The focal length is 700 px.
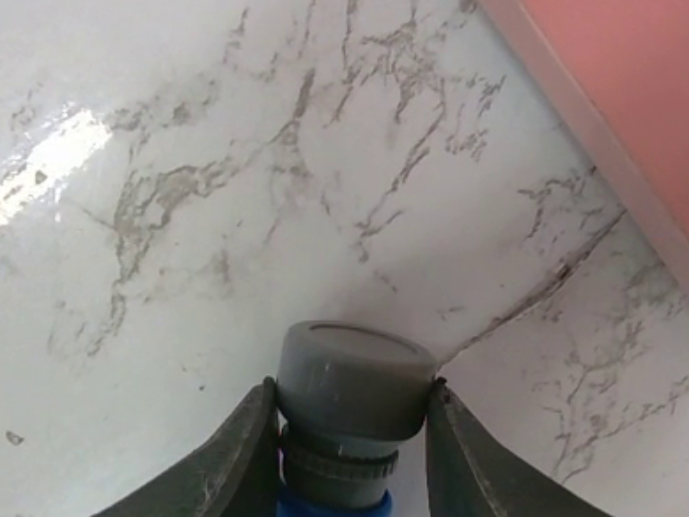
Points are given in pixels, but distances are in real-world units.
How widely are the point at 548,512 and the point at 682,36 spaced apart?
100mm

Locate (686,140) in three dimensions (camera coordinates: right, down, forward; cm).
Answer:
(6.7, -2.3, 13.6)

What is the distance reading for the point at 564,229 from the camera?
0.542 feet

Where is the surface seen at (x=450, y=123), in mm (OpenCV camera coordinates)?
(25, -31, 162)

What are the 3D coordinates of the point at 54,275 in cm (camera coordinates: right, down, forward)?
(-6.5, 0.4, 15.7)

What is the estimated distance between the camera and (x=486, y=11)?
0.479 ft

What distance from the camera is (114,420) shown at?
6.32 inches

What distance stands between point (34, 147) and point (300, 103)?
59 millimetres

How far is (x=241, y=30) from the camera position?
6.17 inches

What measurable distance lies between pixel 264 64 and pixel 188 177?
30mm

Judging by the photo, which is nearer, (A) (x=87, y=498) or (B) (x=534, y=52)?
(B) (x=534, y=52)

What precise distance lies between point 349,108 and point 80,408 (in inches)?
3.65

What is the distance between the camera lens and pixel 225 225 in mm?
159

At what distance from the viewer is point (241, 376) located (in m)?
0.162

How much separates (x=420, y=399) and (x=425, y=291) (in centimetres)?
3.5

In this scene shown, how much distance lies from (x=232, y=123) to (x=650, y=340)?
4.47 inches

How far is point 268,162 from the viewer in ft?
0.522

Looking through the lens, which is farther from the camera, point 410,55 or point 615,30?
point 410,55

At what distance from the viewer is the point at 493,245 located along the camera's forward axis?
16.4 centimetres

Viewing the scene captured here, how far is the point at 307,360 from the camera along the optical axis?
0.134m

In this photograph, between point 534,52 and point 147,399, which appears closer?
point 534,52
